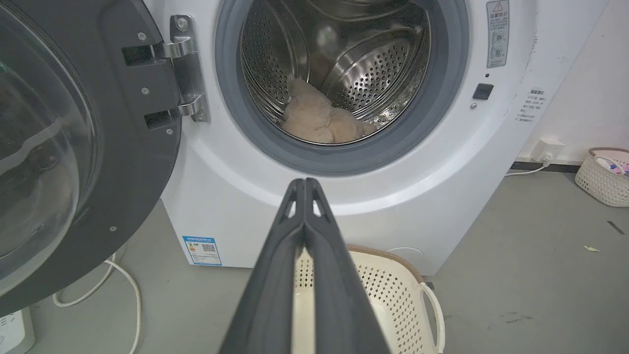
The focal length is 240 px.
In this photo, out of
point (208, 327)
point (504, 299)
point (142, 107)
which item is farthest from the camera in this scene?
point (504, 299)

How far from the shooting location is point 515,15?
0.901 feet

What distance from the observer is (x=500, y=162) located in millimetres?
380

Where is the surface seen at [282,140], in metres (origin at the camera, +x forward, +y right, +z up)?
(0.438, -0.052, 0.056)

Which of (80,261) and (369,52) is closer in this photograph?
(80,261)

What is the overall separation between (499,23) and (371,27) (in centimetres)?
39.9

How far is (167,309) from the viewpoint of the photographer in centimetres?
52.2

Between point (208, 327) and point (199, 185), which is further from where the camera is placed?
point (208, 327)

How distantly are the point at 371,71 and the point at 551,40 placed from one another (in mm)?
447

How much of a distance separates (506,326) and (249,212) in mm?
642

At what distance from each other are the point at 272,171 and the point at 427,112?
27.0 cm

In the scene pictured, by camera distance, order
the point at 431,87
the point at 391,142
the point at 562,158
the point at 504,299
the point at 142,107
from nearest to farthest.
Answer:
the point at 142,107
the point at 431,87
the point at 391,142
the point at 504,299
the point at 562,158

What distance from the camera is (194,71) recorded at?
12.70 inches

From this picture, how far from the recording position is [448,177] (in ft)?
1.312

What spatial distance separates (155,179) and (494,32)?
1.585 ft

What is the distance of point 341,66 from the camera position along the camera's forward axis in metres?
0.678

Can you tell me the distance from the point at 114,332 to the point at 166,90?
1.739 feet

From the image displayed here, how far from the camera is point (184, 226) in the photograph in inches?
19.41

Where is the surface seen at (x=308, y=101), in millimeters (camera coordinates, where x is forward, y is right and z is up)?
(557, -5, 163)

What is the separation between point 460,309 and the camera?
558 millimetres

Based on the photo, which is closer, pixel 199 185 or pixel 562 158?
pixel 199 185

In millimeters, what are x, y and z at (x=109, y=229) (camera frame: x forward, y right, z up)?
(313, -269, -77)

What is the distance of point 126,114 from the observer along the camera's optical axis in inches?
10.52
